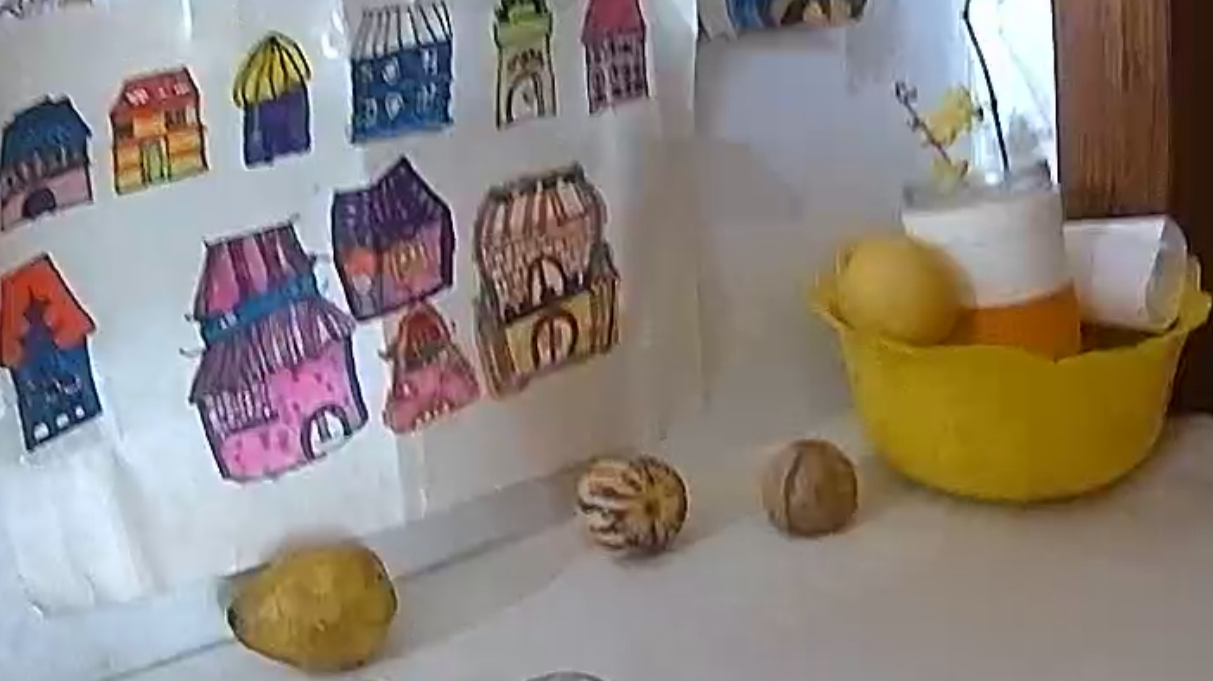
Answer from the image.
In three-dimensional space, how far apart are the bowl near x=965, y=420 and the paper roll near x=1129, y=265?
1: 263 millimetres
2: 129 millimetres
3: 1089 millimetres
4: 535 millimetres
Answer:
2
What width must the gripper clear to close on the yellow-green fruit near x=313, y=609?
1: 74 millimetres
2: 142 millimetres
Answer:
1
Depth to the paper roll near x=1129, y=265, please.
1: 1216 millimetres
2: 609 millimetres
3: 305 millimetres
Answer:
2
